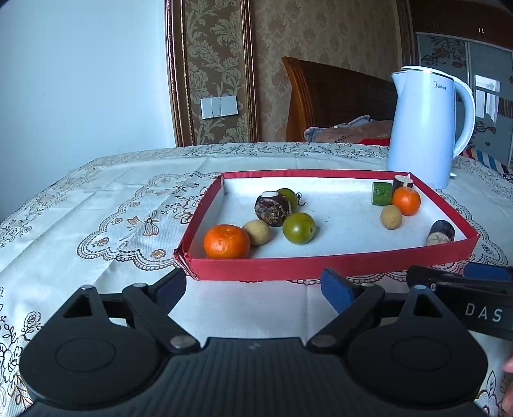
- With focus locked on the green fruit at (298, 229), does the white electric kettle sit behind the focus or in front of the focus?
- Behind the focus.
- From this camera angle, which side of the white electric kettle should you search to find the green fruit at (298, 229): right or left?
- Left.
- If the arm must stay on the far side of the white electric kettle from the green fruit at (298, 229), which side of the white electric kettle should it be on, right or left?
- Right.
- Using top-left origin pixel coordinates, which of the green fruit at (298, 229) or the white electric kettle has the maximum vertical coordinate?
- The green fruit.
